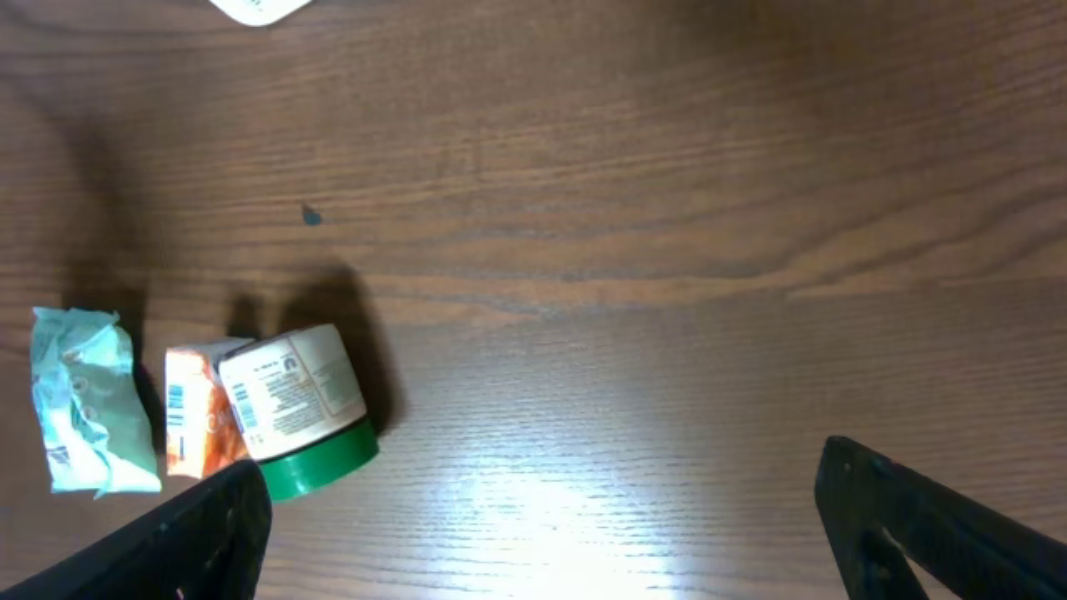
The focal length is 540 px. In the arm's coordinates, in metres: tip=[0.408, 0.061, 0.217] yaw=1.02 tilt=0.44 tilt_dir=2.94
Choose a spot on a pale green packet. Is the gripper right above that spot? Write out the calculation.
Pale green packet: at (87, 402)
Spot straight below the gripper: (593, 352)
Gap right in the image ≈ -0.317 m
Gap up in the image ≈ -0.035 m
Image right, in the arm's axes = (cos(yaw), sin(yaw)) = (cos(1.02), sin(1.02)) = (0.523, 0.852)
Image up, in the arm's axes = (-sin(yaw), cos(yaw)) = (-0.852, 0.523)
Move = gap right × image right + gap up × image up = -0.317 × (0.523, 0.852) + (-0.035) × (-0.852, 0.523) = (-0.136, -0.288) m
Goal = tip + move = (0.408, 0.061) + (-0.136, -0.288) = (0.272, -0.227) m
Distance to move = √((-0.136)² + (-0.288)²) = 0.318 m
Lined up (within 0.02 m)? 0.318 ≥ 0.02, so no
